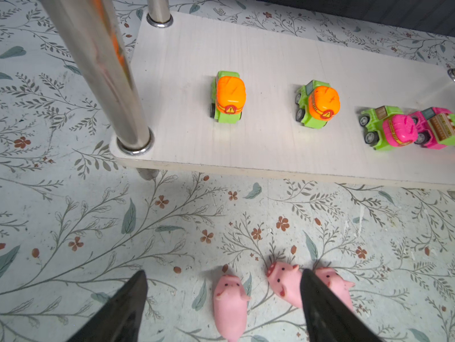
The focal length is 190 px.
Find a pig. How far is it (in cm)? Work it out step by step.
Position in the image: (231, 299)
Edges: (213, 305), (246, 311)
Size in the image = √((246 − 213)² + (311 − 305)²) = 34 px
Actual size ≈ 3.0 cm
Depth = focal length × actual size ÷ size in the image = 190 × 3.0 ÷ 34 = 16.8 cm
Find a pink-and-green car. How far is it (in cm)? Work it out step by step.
Position in the image: (391, 127)
Edges: (382, 106), (394, 147)
Size in the image = √((394 − 382)² + (147 − 106)²) = 43 px
Actual size ≈ 4.3 cm
Depth = focal length × actual size ÷ size in the image = 190 × 4.3 ÷ 43 = 19.0 cm
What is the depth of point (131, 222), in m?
0.204
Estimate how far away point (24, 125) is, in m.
0.221
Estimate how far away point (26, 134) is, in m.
0.217
